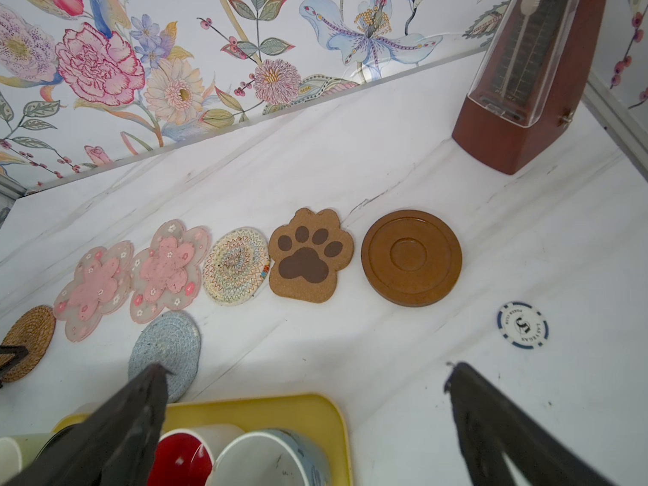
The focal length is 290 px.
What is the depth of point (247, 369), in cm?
33.5
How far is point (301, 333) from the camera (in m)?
0.34
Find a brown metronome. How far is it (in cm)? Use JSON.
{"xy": [522, 100], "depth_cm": 29.6}
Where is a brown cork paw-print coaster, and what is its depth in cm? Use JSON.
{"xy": [311, 246], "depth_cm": 37.9}
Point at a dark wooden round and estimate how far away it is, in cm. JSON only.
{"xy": [410, 249], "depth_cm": 33.4}
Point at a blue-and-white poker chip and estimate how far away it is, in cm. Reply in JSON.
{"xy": [522, 322], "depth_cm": 27.3}
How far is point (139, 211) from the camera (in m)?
0.53
